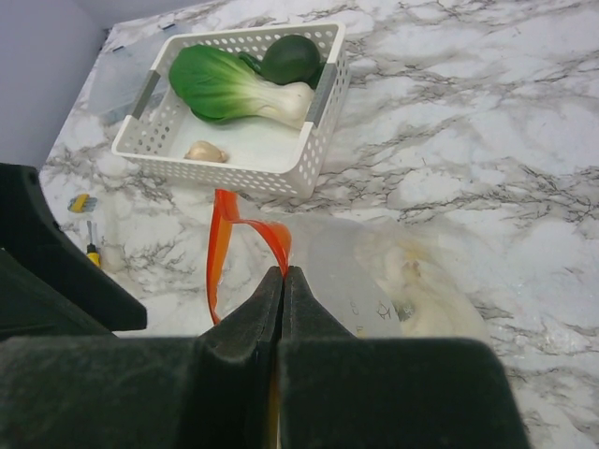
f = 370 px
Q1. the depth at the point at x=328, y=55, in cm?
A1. 46.6 cm.

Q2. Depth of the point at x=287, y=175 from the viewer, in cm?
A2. 38.9 cm.

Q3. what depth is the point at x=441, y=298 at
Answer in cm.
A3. 34.8 cm.

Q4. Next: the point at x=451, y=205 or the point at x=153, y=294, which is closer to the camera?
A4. The point at x=451, y=205.

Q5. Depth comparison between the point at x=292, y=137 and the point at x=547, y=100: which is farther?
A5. The point at x=292, y=137.

